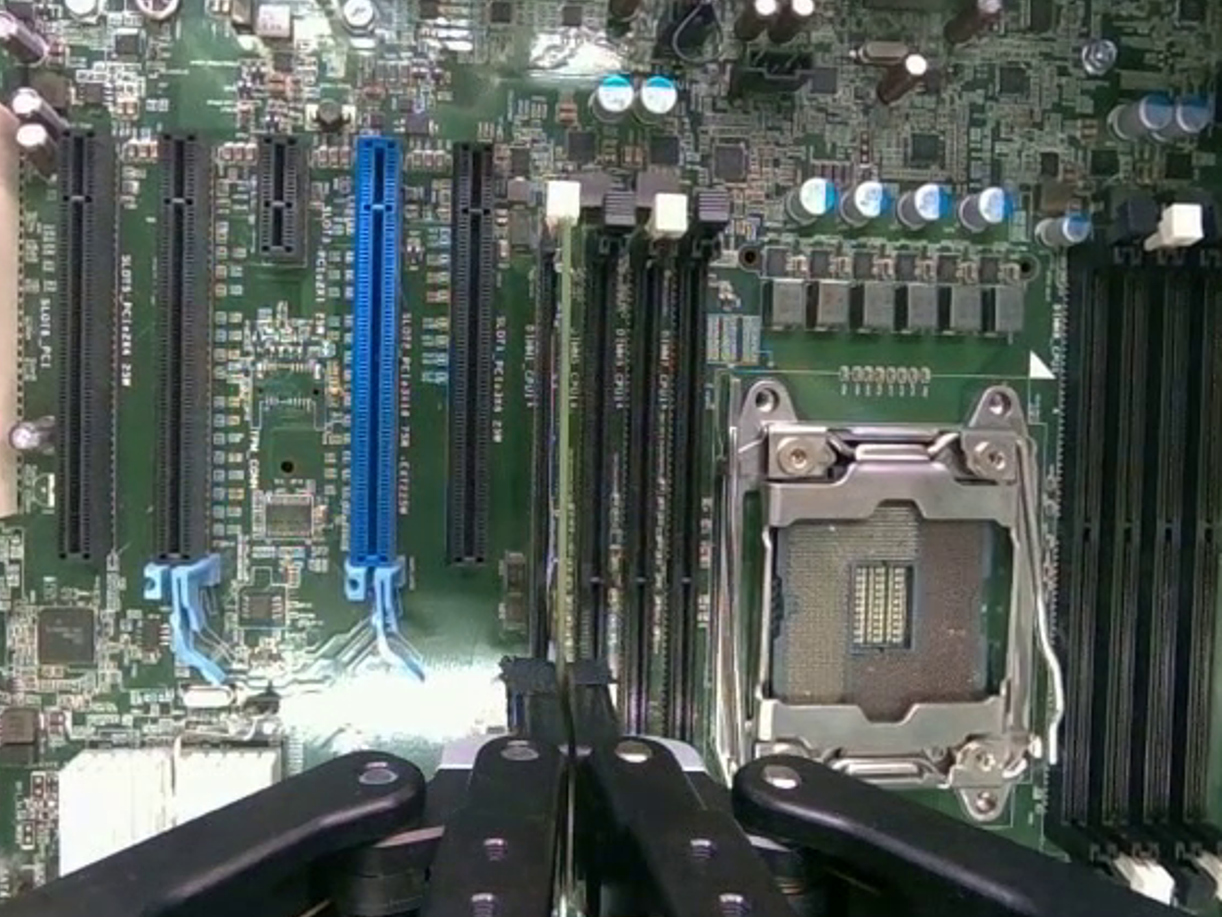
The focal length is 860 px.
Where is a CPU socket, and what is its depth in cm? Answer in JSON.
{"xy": [881, 600], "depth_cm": 19.6}
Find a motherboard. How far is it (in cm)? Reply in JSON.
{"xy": [343, 343], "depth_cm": 18.9}
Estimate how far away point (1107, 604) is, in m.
0.199
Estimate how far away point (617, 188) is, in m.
0.177
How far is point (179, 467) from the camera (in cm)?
18.3
